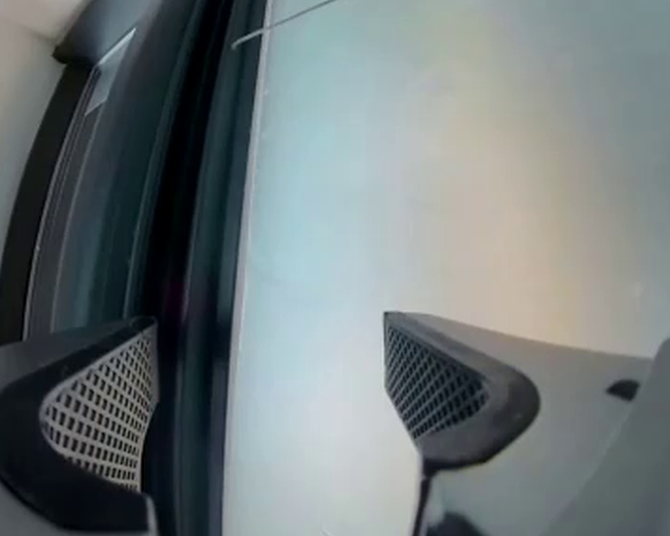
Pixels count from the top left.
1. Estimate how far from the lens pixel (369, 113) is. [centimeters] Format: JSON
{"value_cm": 17.0}
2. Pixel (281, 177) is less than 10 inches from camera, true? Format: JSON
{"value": true}
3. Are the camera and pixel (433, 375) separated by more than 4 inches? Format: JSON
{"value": false}
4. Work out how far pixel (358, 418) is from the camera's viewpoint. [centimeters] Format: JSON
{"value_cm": 16.0}
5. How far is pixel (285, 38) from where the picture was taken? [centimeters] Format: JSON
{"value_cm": 20.1}
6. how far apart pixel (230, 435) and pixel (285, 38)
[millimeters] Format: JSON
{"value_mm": 331}
